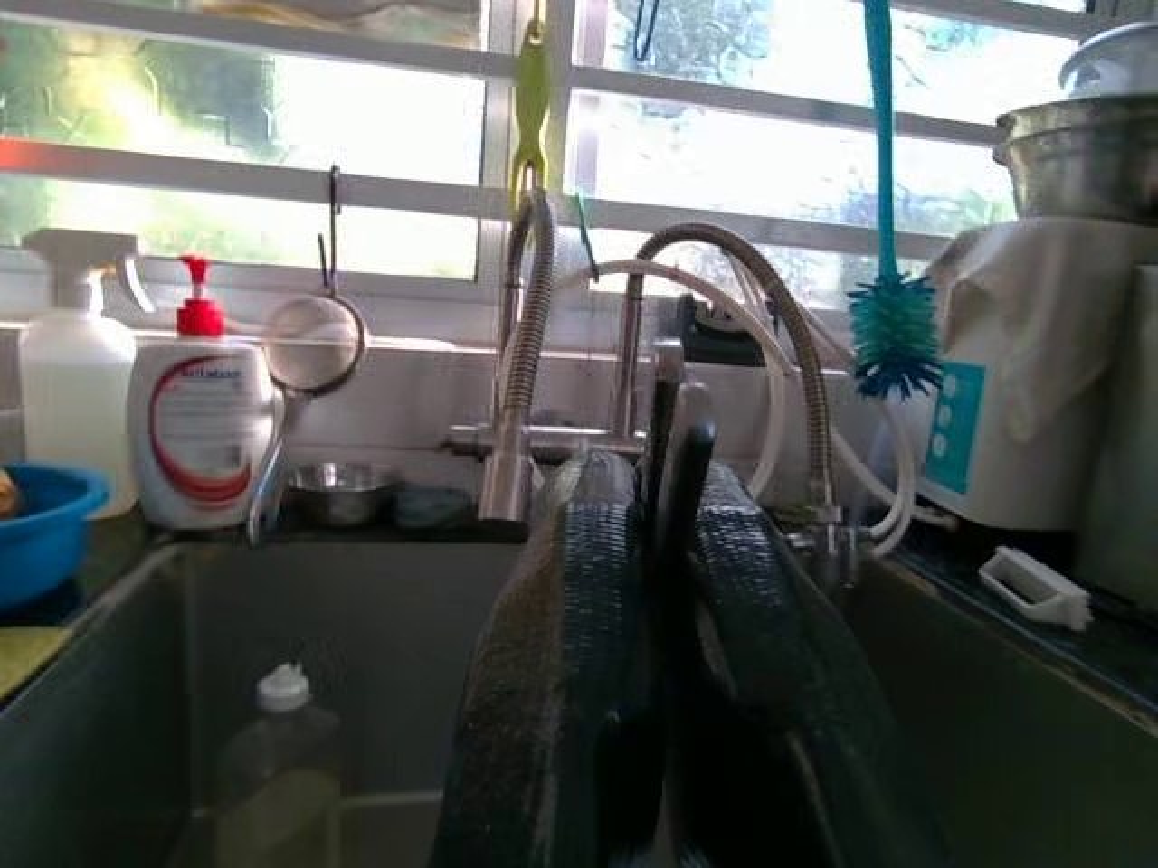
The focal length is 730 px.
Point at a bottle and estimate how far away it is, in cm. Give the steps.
Pixel: (279, 773)
Edges: (219, 765), (339, 765)
Size in the image = 339 - 219 = 120 px
Actual size ≈ 7.2 cm
Depth = focal length × actual size / size in the image = 730 × 7.2 / 120 = 43.8 cm
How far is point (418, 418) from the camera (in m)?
0.591
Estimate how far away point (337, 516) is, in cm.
53.6
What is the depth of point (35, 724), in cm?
32.4
